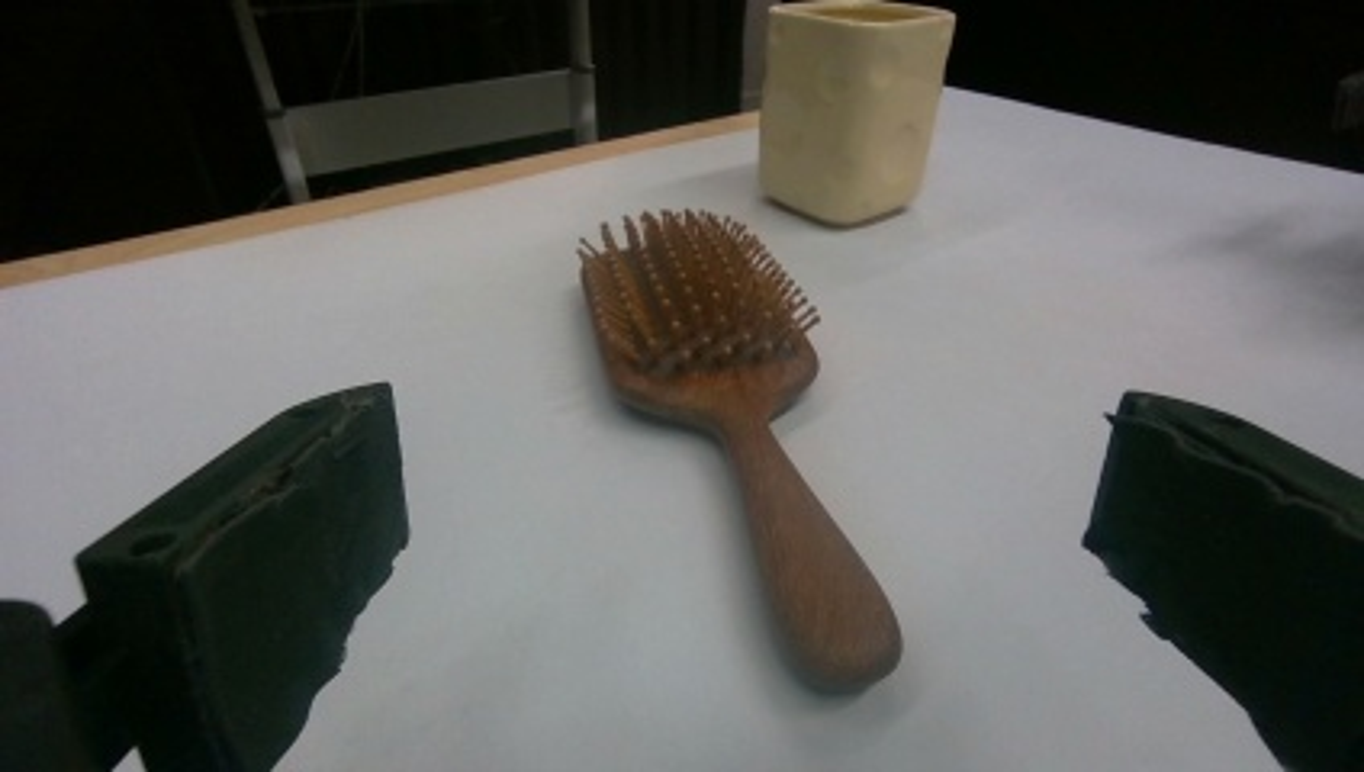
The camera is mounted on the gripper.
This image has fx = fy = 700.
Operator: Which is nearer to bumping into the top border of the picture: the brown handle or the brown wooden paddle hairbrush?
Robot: the brown wooden paddle hairbrush
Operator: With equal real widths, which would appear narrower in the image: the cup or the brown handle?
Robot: the cup
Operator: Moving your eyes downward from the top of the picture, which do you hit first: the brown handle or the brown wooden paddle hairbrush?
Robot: the brown wooden paddle hairbrush
